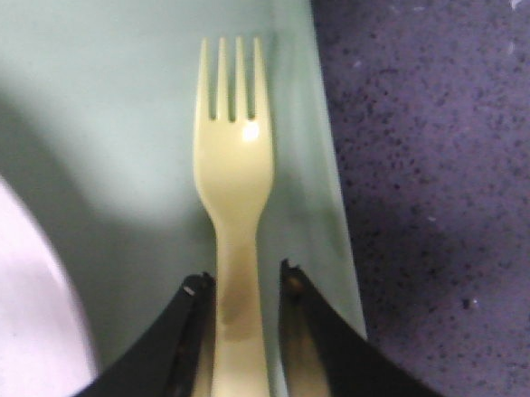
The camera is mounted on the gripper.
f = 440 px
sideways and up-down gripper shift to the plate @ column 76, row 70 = Left 5.4 cm / up 5.5 cm.
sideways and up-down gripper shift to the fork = Left 0.4 cm / up 3.3 cm.
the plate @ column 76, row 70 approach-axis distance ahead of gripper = 4.6 cm.
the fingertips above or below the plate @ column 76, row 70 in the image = Below.
